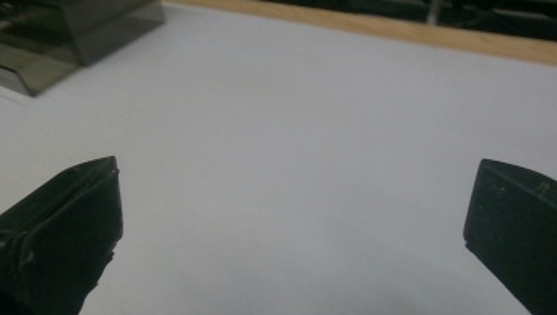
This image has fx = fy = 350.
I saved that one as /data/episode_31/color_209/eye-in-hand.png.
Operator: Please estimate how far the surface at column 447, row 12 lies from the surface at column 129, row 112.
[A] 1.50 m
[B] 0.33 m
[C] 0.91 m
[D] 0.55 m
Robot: A
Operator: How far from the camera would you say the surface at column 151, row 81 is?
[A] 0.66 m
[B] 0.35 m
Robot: B
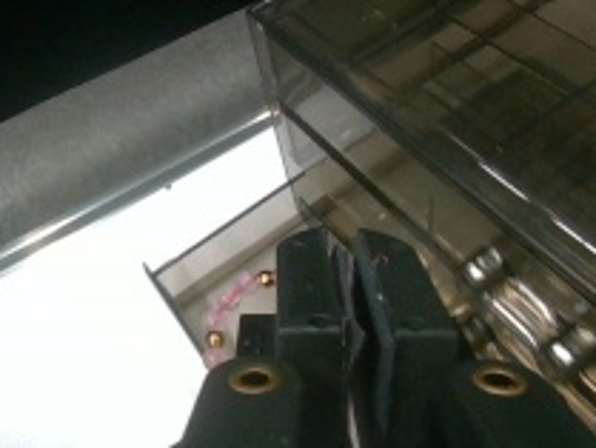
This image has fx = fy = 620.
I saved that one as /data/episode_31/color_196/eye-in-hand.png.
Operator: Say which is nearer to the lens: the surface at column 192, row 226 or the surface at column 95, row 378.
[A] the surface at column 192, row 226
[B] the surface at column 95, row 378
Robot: B
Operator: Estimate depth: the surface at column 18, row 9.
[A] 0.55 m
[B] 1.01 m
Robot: B
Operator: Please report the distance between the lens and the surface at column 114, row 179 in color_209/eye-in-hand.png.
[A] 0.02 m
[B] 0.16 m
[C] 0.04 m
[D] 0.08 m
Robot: D
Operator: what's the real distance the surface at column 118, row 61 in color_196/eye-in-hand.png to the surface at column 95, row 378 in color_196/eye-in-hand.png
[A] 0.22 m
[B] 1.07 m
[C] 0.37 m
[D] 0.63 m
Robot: B
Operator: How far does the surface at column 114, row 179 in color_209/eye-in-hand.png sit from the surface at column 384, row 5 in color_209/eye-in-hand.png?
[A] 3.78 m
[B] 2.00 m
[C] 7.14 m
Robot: B
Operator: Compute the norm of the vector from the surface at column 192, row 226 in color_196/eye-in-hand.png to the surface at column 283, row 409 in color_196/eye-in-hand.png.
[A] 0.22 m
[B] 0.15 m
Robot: A
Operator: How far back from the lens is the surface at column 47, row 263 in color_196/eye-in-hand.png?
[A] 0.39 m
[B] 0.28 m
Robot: B
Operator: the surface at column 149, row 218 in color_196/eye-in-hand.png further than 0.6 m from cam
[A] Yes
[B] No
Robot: B
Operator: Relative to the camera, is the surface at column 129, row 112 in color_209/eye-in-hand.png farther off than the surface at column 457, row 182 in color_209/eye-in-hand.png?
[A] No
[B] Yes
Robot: B
